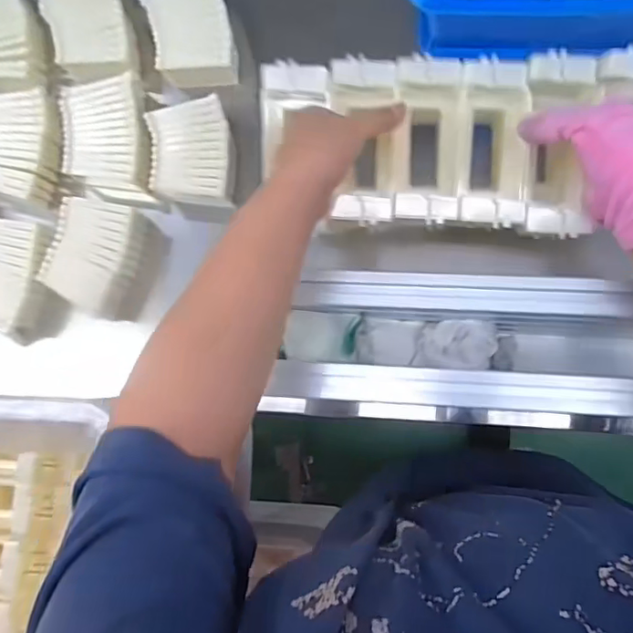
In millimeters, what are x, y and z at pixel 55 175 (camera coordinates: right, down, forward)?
(-283, -153, 665)

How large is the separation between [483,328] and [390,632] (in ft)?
0.933

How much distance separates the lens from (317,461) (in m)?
1.344

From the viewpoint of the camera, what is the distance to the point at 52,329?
2.172 feet

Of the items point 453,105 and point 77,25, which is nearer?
point 453,105

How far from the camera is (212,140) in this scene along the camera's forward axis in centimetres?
59.1

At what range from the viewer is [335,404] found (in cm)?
77.5

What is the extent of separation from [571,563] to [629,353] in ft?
1.313

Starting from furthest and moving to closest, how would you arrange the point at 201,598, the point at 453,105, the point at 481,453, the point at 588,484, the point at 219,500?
1. the point at 481,453
2. the point at 588,484
3. the point at 453,105
4. the point at 219,500
5. the point at 201,598

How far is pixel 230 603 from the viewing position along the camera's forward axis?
27.1 centimetres

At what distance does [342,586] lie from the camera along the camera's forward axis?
0.841 feet

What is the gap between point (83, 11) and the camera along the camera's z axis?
0.647 meters

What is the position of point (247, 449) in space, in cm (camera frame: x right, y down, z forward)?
(-8.7, 17.4, 73.2)

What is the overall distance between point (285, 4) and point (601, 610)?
7.851 feet

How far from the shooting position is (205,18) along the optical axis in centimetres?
60.6

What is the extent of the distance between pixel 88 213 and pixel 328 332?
0.311 metres

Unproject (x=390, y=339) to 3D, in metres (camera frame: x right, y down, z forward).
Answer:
(0.065, 0.021, 0.477)

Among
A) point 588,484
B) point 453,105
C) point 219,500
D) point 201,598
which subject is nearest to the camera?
point 201,598

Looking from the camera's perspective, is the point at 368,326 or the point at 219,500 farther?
the point at 368,326

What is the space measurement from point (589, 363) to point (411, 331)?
0.258 meters

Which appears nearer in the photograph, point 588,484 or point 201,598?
point 201,598

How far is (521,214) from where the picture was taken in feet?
1.343

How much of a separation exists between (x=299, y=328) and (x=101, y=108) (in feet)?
1.137
